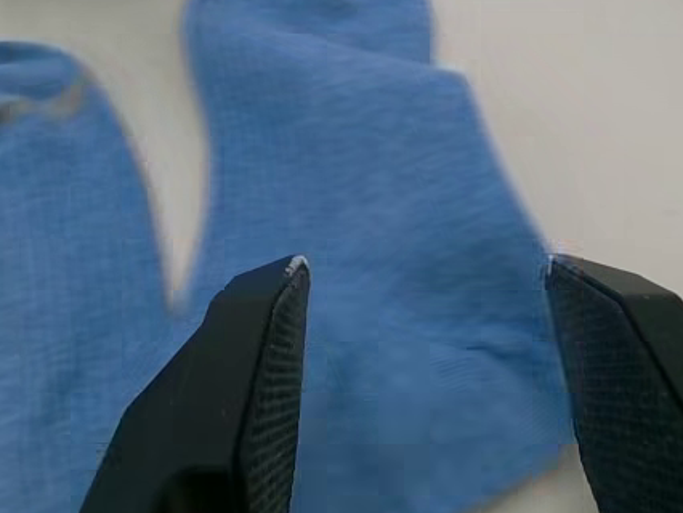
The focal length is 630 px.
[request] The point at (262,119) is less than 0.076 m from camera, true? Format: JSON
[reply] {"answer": false}
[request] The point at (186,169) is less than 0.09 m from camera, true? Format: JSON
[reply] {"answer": false}
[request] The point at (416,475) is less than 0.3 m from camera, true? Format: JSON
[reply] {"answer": true}
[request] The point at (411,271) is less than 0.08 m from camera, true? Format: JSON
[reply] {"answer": false}
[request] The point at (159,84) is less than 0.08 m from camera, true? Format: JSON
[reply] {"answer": false}
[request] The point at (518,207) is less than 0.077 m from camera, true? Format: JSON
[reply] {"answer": false}
